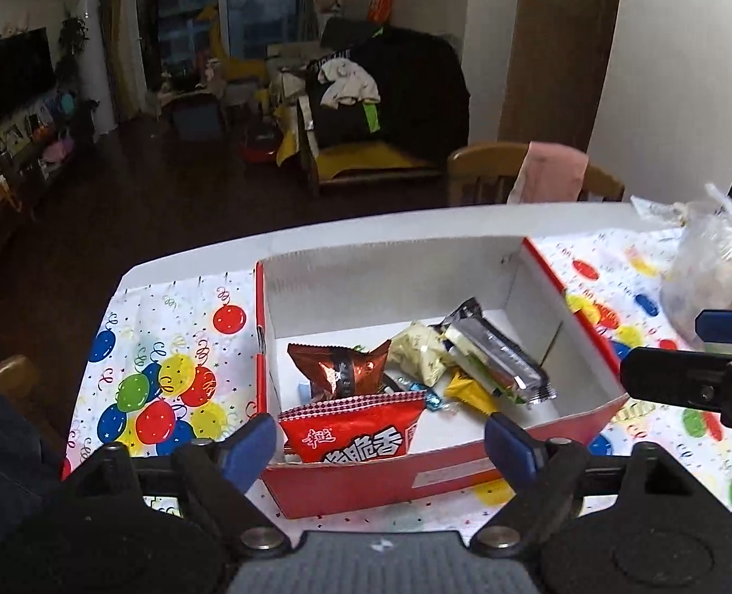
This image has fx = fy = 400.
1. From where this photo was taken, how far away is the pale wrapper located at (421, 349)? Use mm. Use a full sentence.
The pale wrapper located at (421, 349) has a depth from the camera of 365 mm.
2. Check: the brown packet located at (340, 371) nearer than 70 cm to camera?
yep
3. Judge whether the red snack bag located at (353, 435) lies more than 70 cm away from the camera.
nope
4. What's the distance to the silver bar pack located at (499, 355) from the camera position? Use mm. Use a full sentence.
From the lens, the silver bar pack located at (499, 355) is about 344 mm away.
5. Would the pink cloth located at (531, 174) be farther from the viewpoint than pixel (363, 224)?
yep
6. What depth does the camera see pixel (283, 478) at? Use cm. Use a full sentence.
Relative to the camera, pixel (283, 478) sits at a depth of 22.7 cm.
